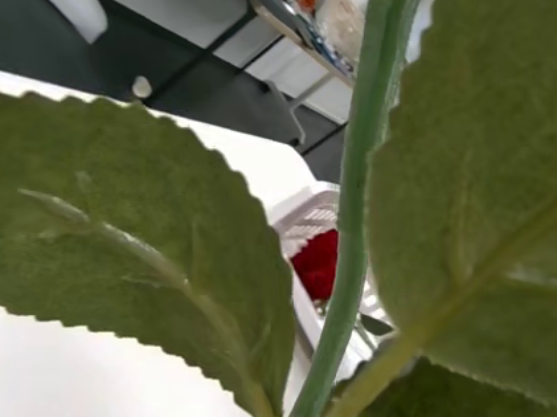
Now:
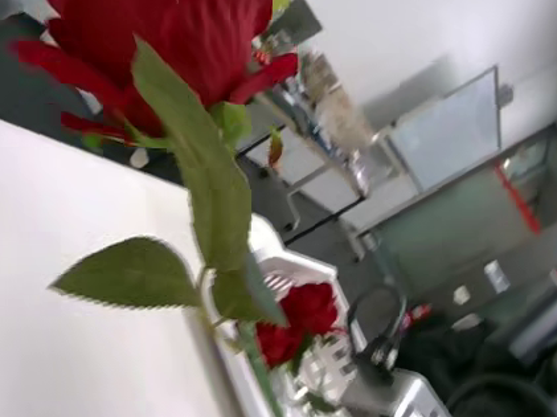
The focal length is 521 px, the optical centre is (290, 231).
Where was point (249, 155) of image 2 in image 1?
[249, 70]
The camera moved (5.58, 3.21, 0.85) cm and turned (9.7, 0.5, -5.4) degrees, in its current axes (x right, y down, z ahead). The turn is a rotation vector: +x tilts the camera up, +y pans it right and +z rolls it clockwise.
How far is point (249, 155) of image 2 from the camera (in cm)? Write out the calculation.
Same point in image 1: (249, 70)
Lens distortion: small
Corrected for the turn = (249, 70) rotated by (-9.7, -0.5, 5.4) degrees = (257, 159)
Shift in x = 257 - 249 = 8 px, too small to triangulate
Depth ≈ 379.6 cm
